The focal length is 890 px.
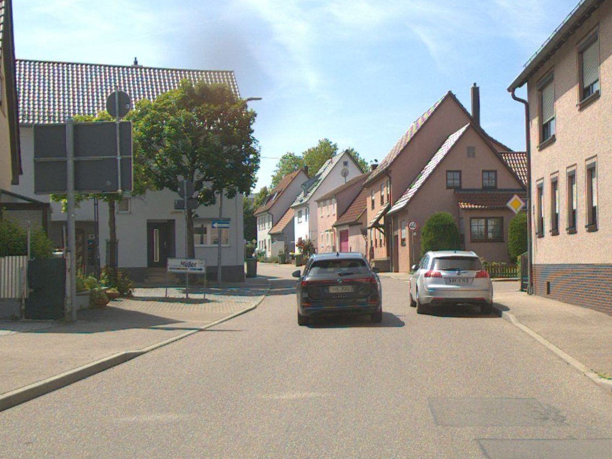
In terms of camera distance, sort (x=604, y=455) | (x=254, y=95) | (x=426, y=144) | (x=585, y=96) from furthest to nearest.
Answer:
1. (x=426, y=144)
2. (x=254, y=95)
3. (x=585, y=96)
4. (x=604, y=455)

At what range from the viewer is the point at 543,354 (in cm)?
1268

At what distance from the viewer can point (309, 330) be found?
56.5ft

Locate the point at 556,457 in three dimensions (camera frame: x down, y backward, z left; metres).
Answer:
(1.61, -6.44, -1.85)

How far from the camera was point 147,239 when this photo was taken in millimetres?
40506

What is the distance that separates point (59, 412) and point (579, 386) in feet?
18.4

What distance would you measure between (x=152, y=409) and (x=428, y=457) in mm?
3662

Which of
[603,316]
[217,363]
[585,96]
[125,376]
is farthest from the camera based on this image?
[585,96]

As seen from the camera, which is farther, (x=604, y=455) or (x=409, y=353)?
(x=409, y=353)

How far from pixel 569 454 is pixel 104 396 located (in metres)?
5.65

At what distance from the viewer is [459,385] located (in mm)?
9886

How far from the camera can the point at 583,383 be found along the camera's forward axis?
988 centimetres

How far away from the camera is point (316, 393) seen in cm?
950

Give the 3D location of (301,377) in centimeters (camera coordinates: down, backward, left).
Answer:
(170, -1075, 5)

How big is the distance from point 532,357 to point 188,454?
676 centimetres

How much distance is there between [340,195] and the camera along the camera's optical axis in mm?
77682

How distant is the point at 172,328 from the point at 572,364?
9.52m

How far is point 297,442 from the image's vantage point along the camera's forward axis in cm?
716

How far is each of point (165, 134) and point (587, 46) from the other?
1917cm

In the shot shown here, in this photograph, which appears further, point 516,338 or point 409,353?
point 516,338

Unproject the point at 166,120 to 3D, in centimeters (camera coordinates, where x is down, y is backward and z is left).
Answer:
(-413, -3607, 548)

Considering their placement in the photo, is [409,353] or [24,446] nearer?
[24,446]

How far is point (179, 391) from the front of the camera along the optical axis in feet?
34.2
